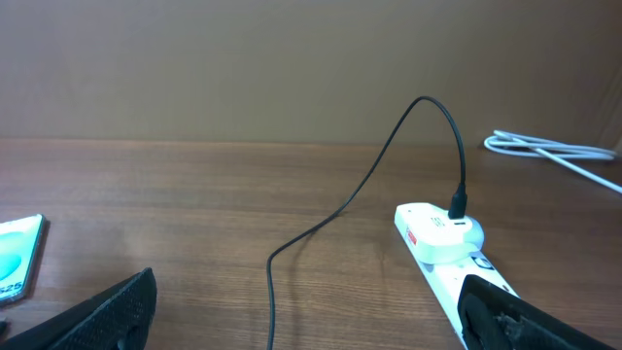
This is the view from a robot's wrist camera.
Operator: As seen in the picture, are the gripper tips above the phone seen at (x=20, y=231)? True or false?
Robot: False
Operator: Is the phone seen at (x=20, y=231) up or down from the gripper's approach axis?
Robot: Down
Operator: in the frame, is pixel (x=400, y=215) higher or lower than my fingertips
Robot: Higher
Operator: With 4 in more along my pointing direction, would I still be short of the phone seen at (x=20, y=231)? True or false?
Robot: True
